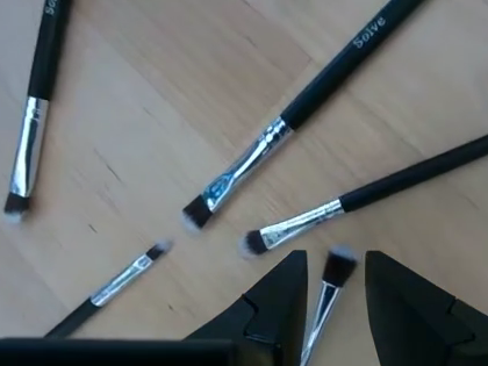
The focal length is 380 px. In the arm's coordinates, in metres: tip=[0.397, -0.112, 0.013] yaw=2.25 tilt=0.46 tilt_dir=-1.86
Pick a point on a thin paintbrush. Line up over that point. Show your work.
Thin paintbrush: pixel (271, 236)
Going straight down, the gripper lands at: (344, 259)
Offset right in the image ≈ -0.026 m
Offset up in the image ≈ 0.007 m
Image right, in the arm's axes = (cos(yaw), sin(yaw)) = (cos(2.25), sin(2.25)) = (-0.628, 0.778)
Image up, in the arm's axes = (-sin(yaw), cos(yaw)) = (-0.778, -0.628)
Move = offset right · image right + offset up · image up = -0.026 · (-0.628, 0.778) + 0.007 · (-0.778, -0.628) = (0.011, -0.025) m
Goal = tip + move = (0.397, -0.112) + (0.011, -0.025) = (0.408, -0.137) m
Length of the move = √(0.011² + (-0.025)²) = 0.027 m
Already lined up (within 0.02 m)? 0.027 ≥ 0.02, so no
